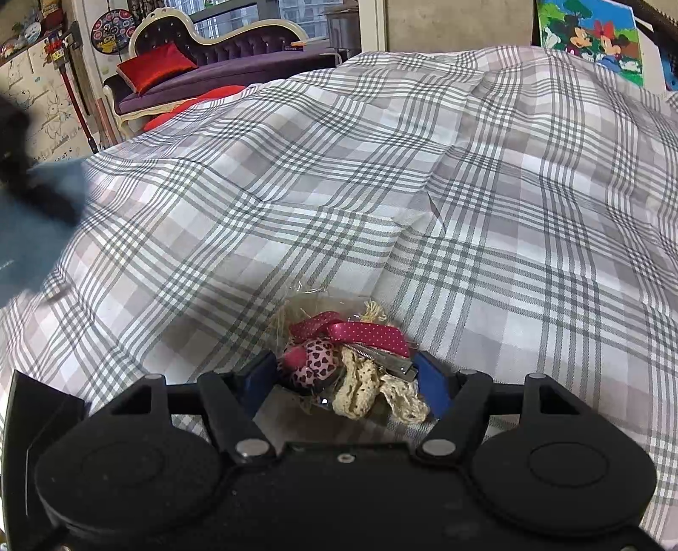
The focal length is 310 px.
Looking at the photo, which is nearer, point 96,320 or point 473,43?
point 96,320

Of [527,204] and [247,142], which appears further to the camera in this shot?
[247,142]

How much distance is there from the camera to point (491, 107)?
32.2 cm

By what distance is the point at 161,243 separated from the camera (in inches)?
10.54

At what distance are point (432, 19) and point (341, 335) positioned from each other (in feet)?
2.347

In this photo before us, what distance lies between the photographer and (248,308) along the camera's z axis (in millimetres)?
212

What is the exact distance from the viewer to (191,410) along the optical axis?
0.082 m

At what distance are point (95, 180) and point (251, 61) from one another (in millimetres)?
1100

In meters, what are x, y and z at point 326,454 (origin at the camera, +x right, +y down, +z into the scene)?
(-0.003, 0.035, 0.055)

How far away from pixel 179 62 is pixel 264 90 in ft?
5.491

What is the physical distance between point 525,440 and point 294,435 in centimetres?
12.3

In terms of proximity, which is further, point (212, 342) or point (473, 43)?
point (473, 43)

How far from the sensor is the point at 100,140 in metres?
1.705

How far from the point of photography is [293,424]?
0.151 m

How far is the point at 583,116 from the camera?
0.271 meters

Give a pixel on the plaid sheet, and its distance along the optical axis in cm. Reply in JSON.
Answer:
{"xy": [382, 190], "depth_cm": 28.0}

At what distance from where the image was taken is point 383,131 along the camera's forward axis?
0.374 m

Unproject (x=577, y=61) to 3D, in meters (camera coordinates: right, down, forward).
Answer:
(0.404, -0.371, 0.333)
